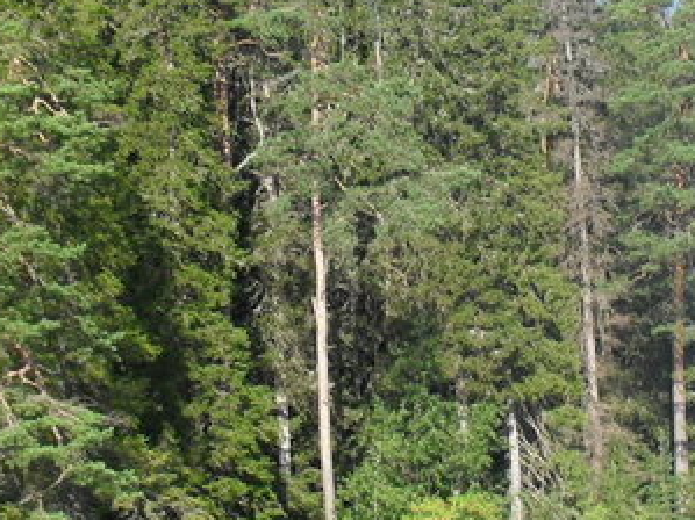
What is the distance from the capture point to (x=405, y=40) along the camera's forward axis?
37059 millimetres

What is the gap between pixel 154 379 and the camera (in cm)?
2913

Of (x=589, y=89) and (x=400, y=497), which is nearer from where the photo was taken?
(x=400, y=497)

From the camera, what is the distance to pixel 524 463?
1379 inches

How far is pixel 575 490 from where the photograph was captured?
3330 centimetres

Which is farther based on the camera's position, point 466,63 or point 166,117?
point 466,63

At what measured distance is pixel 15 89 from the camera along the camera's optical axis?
73.3 ft

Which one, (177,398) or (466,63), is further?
(466,63)

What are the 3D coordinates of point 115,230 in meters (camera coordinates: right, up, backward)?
(-5.19, 0.66, -26.78)

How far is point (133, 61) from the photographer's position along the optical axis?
101 feet

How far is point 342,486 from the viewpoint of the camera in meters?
31.8

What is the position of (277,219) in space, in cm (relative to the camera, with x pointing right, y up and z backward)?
(-184, 110, -3162)

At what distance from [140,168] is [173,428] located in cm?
644

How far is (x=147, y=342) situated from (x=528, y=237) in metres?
12.6

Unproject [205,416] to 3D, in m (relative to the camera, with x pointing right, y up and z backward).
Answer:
(-3.52, -3.93, -29.77)

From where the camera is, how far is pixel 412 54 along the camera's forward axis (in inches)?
1439

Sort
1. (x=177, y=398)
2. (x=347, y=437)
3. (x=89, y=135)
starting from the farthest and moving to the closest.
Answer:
(x=347, y=437), (x=177, y=398), (x=89, y=135)

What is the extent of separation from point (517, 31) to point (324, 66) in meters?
7.45

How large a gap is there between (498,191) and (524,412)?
6.70 meters

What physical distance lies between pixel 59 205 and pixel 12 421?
14.5 ft

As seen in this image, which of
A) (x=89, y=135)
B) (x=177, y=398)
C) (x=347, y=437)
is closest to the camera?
(x=89, y=135)

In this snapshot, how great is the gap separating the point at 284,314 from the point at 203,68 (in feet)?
22.8

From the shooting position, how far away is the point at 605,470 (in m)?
35.4
